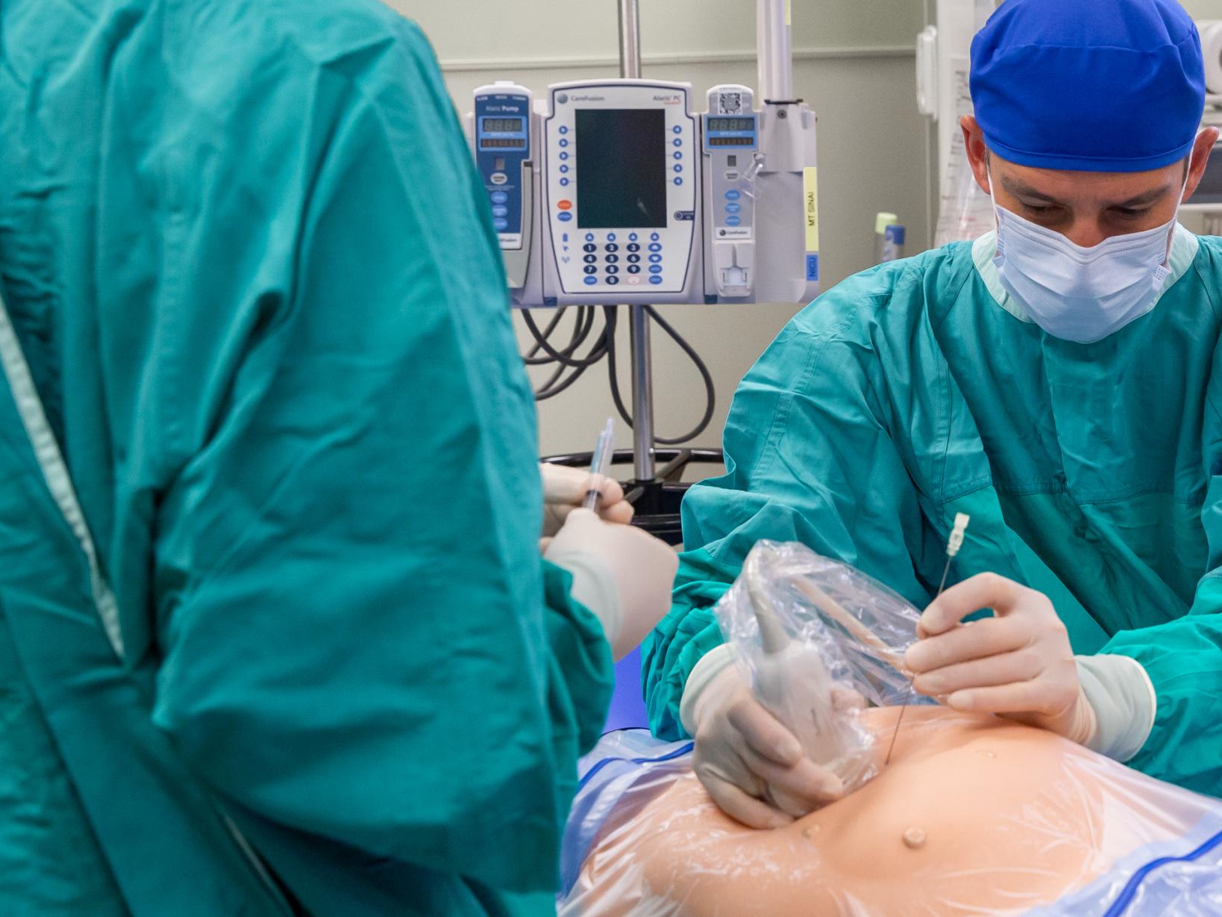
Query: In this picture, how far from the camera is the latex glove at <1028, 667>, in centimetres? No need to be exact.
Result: 175 cm.
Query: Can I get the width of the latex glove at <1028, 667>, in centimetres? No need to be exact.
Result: 8 cm.
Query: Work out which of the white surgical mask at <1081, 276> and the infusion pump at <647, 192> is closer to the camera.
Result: The white surgical mask.
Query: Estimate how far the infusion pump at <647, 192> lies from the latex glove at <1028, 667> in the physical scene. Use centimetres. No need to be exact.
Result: 153 cm.
